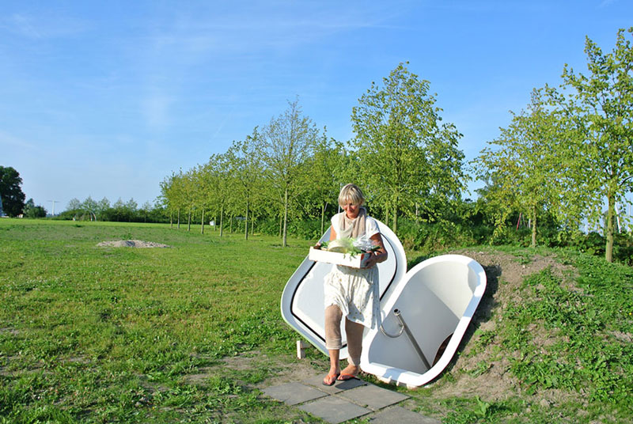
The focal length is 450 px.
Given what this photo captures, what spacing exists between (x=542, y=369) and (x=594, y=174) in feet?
28.9

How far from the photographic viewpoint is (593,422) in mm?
3721

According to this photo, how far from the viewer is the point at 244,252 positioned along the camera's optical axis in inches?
849

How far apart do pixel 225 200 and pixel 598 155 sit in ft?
98.6

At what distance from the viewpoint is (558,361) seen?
4406mm

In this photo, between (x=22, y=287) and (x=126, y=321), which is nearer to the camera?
(x=126, y=321)

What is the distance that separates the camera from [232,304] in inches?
360

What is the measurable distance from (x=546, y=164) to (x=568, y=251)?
7454 mm

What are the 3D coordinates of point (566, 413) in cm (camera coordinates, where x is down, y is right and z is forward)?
(173, 214, 387)

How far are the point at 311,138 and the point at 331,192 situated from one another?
472cm

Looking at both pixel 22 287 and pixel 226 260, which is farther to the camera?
pixel 226 260

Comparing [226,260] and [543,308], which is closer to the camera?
[543,308]

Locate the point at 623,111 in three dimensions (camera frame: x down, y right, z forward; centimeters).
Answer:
(-256, 781, 1144)

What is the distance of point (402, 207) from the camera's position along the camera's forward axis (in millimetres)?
15836

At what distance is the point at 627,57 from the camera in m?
11.7

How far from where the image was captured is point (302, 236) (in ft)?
119

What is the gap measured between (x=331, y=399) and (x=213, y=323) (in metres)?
3.71

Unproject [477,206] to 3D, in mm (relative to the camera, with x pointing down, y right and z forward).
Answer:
(-263, 7132, 19953)

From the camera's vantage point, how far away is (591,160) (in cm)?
1141

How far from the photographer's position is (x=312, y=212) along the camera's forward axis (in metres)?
35.6

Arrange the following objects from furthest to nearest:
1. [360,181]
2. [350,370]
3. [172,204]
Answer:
[172,204], [360,181], [350,370]

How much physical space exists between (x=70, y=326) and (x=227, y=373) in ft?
10.8

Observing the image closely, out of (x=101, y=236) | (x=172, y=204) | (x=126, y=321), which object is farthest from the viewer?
(x=172, y=204)
